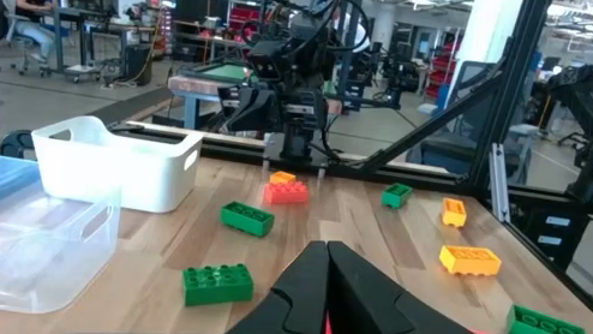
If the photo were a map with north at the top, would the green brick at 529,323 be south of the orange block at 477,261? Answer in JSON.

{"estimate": "yes"}

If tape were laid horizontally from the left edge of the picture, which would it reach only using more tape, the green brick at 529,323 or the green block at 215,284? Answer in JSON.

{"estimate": "the green brick"}

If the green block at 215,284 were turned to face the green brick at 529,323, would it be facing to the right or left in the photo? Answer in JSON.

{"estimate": "right"}

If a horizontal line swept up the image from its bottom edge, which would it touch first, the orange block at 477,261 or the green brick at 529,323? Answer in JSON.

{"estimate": "the green brick"}

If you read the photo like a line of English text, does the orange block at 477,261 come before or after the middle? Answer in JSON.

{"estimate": "after"}

